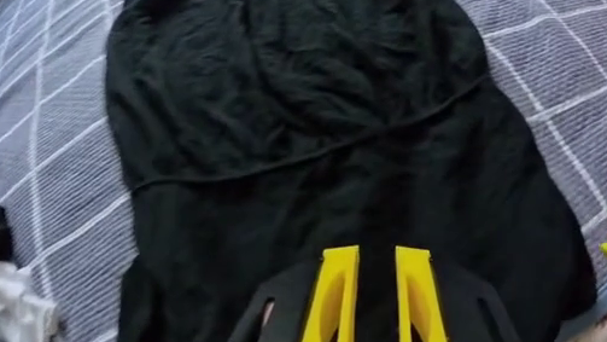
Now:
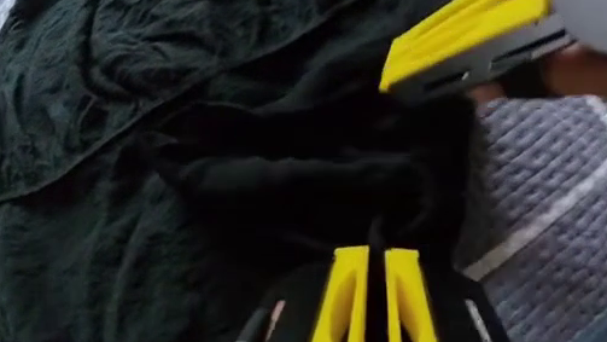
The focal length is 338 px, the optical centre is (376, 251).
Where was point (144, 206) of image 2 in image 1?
[323, 212]
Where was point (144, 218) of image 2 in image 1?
[324, 220]
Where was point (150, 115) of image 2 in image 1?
[335, 151]
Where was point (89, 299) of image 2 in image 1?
[274, 267]
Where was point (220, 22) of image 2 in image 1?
[377, 93]
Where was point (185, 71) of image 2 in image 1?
[360, 126]
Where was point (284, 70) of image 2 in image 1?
[423, 142]
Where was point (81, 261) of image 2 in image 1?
[266, 240]
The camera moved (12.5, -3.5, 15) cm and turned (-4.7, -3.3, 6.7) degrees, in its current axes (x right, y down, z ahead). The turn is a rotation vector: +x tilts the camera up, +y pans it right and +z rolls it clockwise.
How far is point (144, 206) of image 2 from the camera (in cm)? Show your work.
Same point in image 1: (323, 212)
Lens distortion: too large to triangulate
Estimated depth: about 20.6 cm
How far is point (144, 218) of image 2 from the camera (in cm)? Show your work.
Same point in image 1: (324, 220)
Lens distortion: too large to triangulate
Estimated depth: about 20.5 cm
